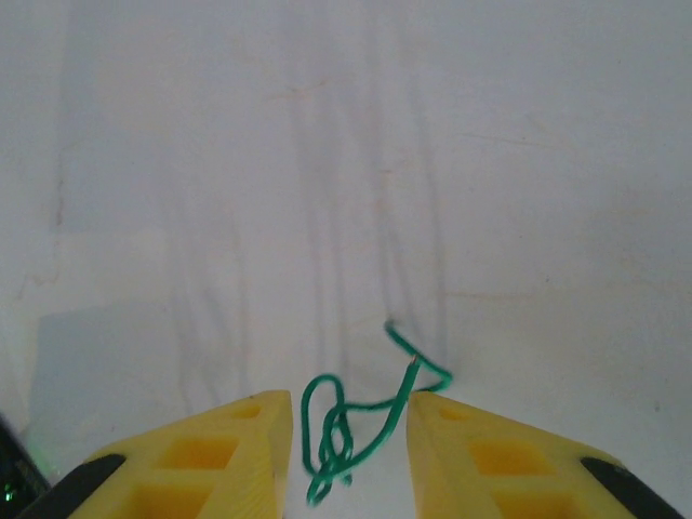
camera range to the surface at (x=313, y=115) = 15.6 cm
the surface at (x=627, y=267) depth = 10.6 cm
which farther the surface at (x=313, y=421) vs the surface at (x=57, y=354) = the surface at (x=57, y=354)
